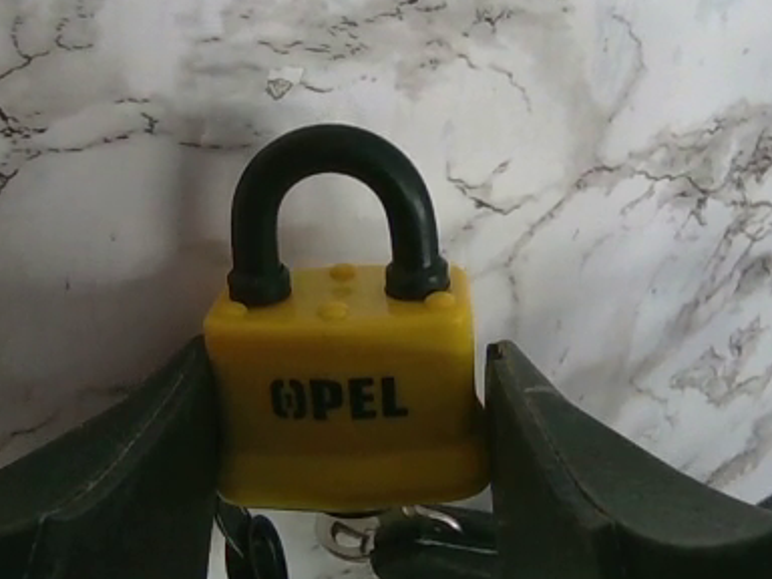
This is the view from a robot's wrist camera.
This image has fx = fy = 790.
Operator: Not the length, the width: how wide is the padlock at (342, 362)? (in millimetres) Leave out the unit.
Robot: 42
Operator: how long is the thing, the padlock at (342, 362)
(in millimetres) Leave out the unit.
Robot: 63
